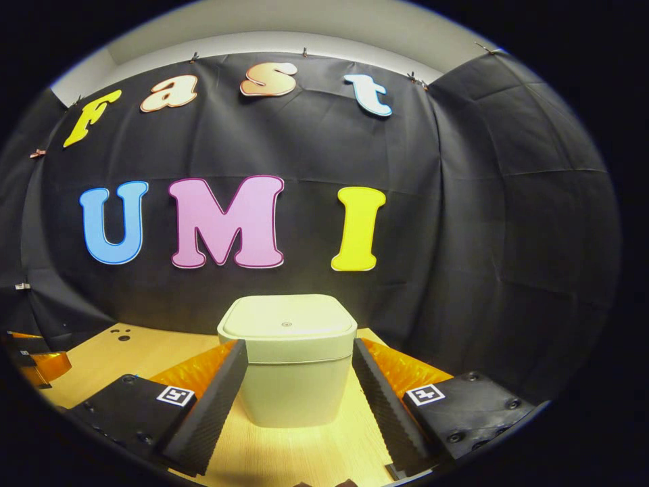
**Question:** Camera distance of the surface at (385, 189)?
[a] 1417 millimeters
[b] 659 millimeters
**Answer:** b

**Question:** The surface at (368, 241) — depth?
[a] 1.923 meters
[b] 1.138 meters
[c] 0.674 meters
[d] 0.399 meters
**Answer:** c

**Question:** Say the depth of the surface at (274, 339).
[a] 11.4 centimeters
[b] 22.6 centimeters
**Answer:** b

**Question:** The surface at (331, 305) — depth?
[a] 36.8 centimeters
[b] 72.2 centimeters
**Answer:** a

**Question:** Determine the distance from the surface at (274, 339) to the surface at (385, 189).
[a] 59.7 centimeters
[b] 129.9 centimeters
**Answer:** a

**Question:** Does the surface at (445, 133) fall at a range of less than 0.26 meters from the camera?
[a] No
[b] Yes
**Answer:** a

